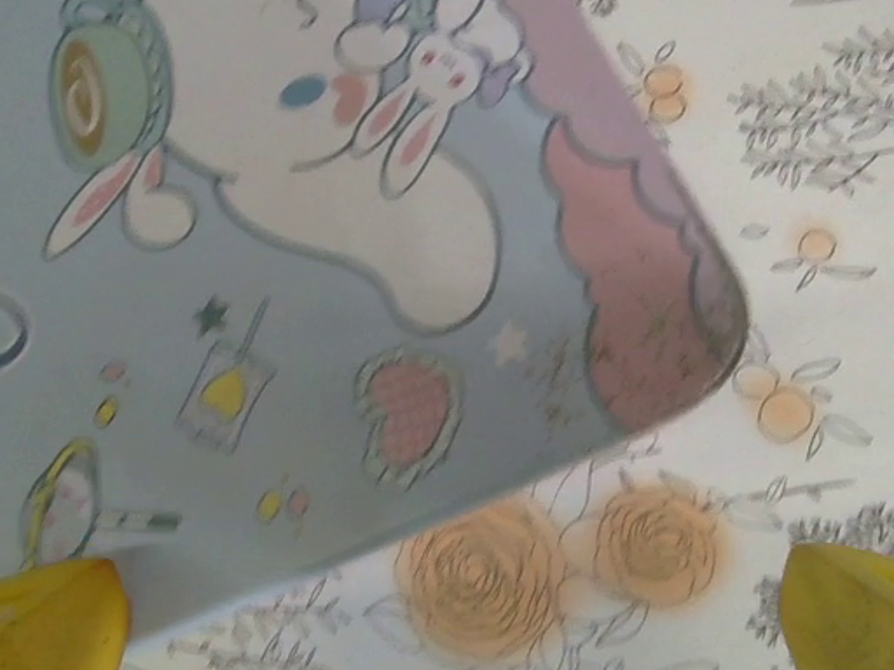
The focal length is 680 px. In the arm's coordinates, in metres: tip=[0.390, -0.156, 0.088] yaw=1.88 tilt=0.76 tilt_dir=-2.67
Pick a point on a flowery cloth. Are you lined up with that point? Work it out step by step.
Flowery cloth: at (805, 56)
Spot straight below the gripper: (494, 567)
Gap right in the image ≈ 0.088 m
Gap up in the image ≈ 0.126 m
Image right, in the arm's axes = (cos(yaw), sin(yaw)) = (cos(1.88), sin(1.88)) = (-0.304, 0.953)
Image up, in the arm's axes = (-sin(yaw), cos(yaw)) = (-0.953, -0.304)
Move = gap right * image right + gap up * image up = 0.088 * (-0.304, 0.953) + 0.126 * (-0.953, -0.304) = (-0.147, 0.046) m
Target = tip + move = (0.390, -0.156) + (-0.147, 0.046) = (0.243, -0.110) m
Length of the move = sqrt((-0.147)^2 + 0.046^2) = 0.154 m
Lined up (within 0.02 m)? 0.154 >= 0.02, so no
